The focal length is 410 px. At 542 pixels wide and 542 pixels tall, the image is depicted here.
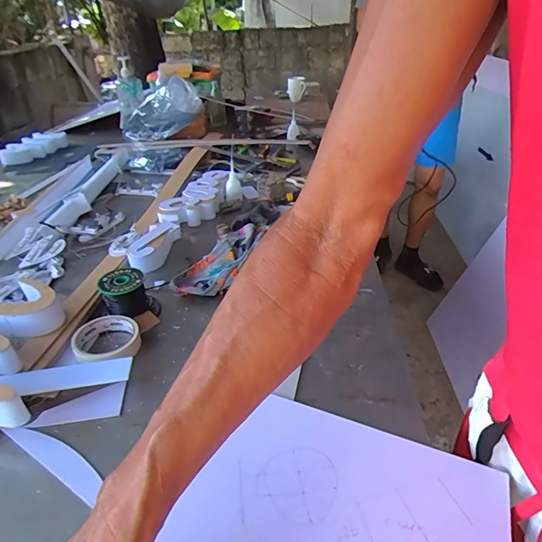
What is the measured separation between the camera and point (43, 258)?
0.779 metres

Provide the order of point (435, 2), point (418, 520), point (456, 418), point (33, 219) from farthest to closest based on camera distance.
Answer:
1. point (456, 418)
2. point (33, 219)
3. point (418, 520)
4. point (435, 2)

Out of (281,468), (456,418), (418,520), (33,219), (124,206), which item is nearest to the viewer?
(418,520)

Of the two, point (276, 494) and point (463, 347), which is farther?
point (463, 347)

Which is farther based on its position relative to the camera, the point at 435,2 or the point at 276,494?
the point at 276,494

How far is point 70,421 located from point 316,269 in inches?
15.03

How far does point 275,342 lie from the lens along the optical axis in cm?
27.5

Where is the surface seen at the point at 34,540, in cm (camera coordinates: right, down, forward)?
(-21.8, 24.8, 37.4)

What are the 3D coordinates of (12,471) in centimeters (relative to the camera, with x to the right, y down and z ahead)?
(-27.4, 21.3, 43.1)

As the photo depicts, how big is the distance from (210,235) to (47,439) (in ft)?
1.730

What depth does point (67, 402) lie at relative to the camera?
1.657ft

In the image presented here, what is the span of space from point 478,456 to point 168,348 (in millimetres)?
406

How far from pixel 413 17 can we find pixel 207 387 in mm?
247

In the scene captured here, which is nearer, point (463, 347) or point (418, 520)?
point (418, 520)

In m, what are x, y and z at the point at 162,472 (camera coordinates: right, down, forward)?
(-0.066, 0.123, 0.247)

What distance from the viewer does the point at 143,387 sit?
0.523 metres

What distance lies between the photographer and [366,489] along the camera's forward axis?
1.299 feet

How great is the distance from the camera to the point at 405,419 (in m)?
0.463

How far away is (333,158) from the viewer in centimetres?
26.7

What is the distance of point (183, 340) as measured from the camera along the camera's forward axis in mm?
600

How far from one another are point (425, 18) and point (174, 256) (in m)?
0.677

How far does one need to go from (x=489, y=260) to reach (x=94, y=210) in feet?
4.673

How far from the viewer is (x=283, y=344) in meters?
0.275
